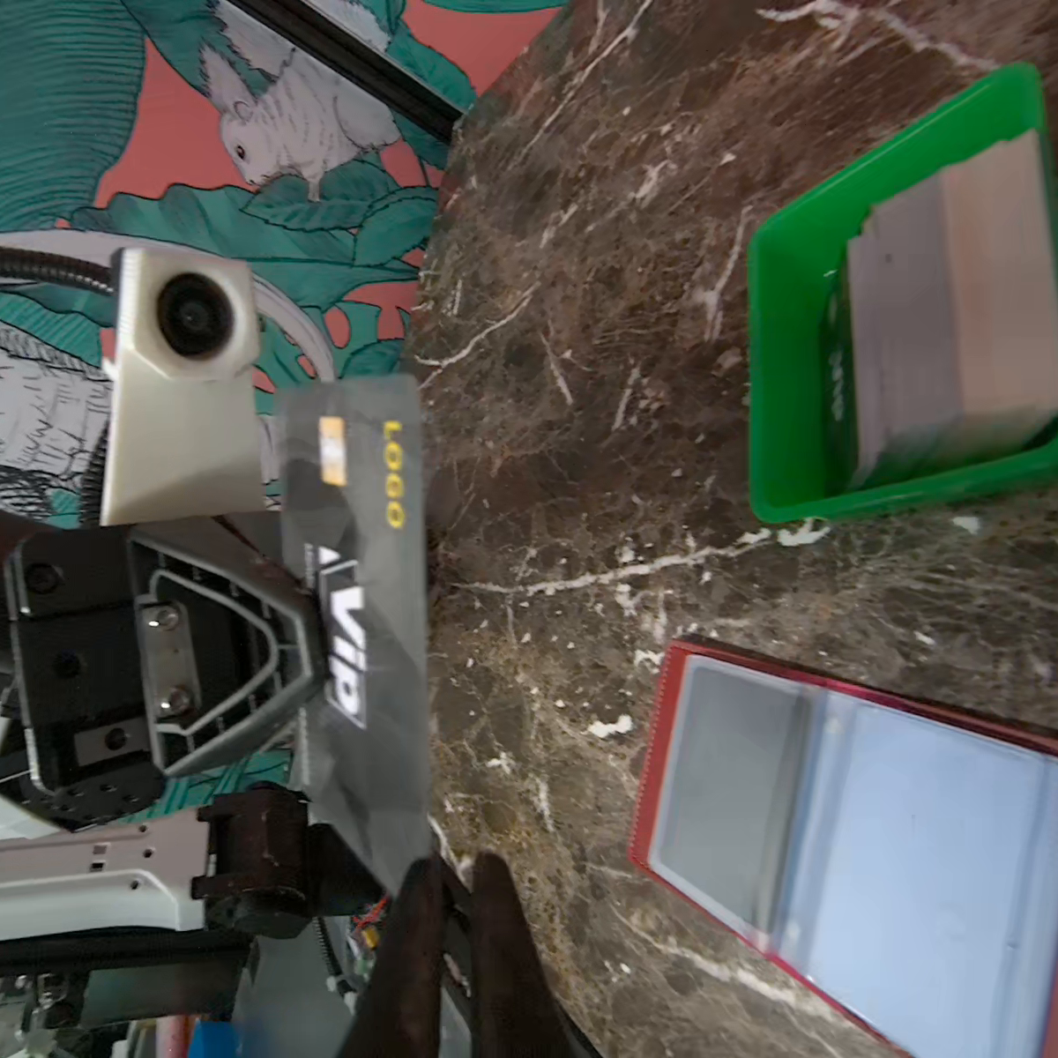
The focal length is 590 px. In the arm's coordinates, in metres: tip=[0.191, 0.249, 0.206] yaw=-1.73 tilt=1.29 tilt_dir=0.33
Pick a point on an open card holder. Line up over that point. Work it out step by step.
Open card holder: at (894, 825)
Going straight down, the gripper lands at: (960, 903)
Gap right in the image ~ -0.011 m
Gap up in the image ~ 0.022 m
Image right, in the arm's axes = (cos(yaw), sin(yaw)) = (cos(-1.73), sin(-1.73)) = (-0.159, -0.987)
Image up, in the arm's axes = (-sin(yaw), cos(yaw)) = (0.987, -0.159)
Move = gap right * image right + gap up * image up = -0.011 * (-0.159, -0.987) + 0.022 * (0.987, -0.159) = (0.023, 0.007) m
New position = tip + move = (0.191, 0.249) + (0.023, 0.007) = (0.214, 0.256) m
Length of the move = sqrt(0.023**2 + 0.007**2) = 0.024 m
Lined up already (within 0.02 m)? 0.024 >= 0.02, so no
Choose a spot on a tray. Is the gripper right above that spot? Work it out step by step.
Tray: at (793, 367)
Going straight down, the gripper lands at: (960, 903)
Gap right in the image ~ 0.019 m (as if seen from straight overhead; perspective puts the point's pixel left of the landing spot)
Gap up in the image ~ 0.187 m
Image right, in the arm's axes = (cos(yaw), sin(yaw)) = (cos(-1.73), sin(-1.73)) = (-0.159, -0.987)
Image up, in the arm's axes = (-sin(yaw), cos(yaw)) = (0.987, -0.159)
Move = gap right * image right + gap up * image up = 0.019 * (-0.159, -0.987) + 0.187 * (0.987, -0.159) = (0.182, -0.048) m
New position = tip + move = (0.191, 0.249) + (0.182, -0.048) = (0.373, 0.201) m
Length of the move = sqrt(0.182**2 + (-0.048)**2) = 0.188 m
Lined up (within 0.02 m)? 0.188 >= 0.02, so no
